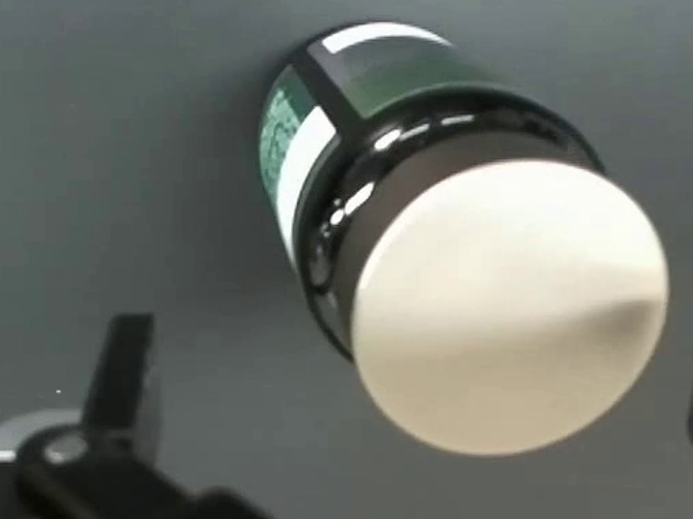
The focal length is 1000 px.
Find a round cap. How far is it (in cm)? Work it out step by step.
Position in the image: (516, 284)
Edge pixels: (393, 421), (621, 192)
Size in pixels = sqrt((621 - 393)^2 + (421 - 192)^2) = 323 px
True size: about 5.3 cm
Distance from the camera = focal length * true size / size in pixels = 1000 * 5.3 / 323 = 16.4 cm
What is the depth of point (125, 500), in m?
0.10
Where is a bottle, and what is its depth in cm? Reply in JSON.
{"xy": [474, 249], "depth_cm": 16.1}
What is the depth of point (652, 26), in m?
0.27
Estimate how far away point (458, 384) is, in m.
0.17
